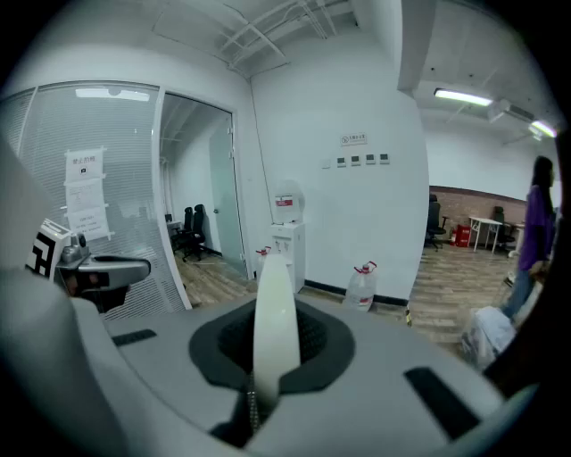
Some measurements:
Prompt: Along the viewing direction, how far away is point 329,270? Tell me briefly.
Response: Around 143.5cm.

Prompt: I need to know which of point 312,257 and point 354,140 is farther from the camera. Tell me briefly.
Response: I'd go with point 312,257.

Prompt: Camera-to-point 361,186 range? Tell me briefly.
Response: About 107.1cm.

Prompt: Depth of point 174,142 from the viewer? Tell me briefly.
Response: Roughly 300.8cm.

